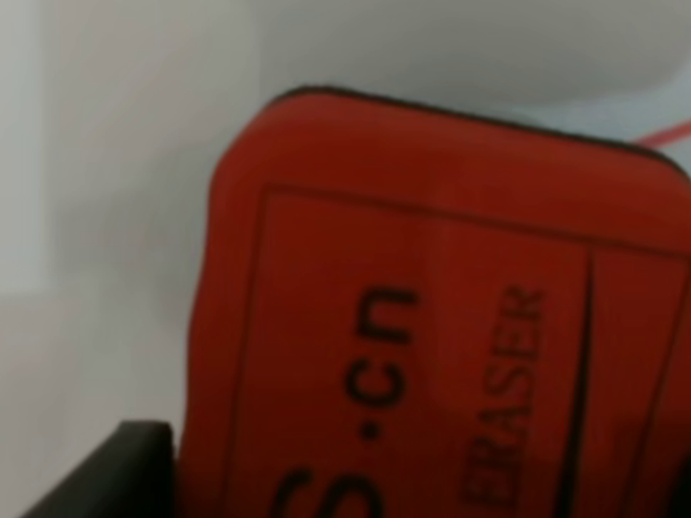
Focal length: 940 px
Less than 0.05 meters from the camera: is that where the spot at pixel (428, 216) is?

no

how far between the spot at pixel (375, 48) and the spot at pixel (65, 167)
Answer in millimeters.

57 millimeters

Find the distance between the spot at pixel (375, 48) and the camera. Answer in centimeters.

16.0 centimeters

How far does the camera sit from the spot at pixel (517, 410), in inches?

3.9 inches

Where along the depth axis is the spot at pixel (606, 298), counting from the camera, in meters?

0.096 meters

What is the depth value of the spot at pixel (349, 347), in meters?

0.099 meters

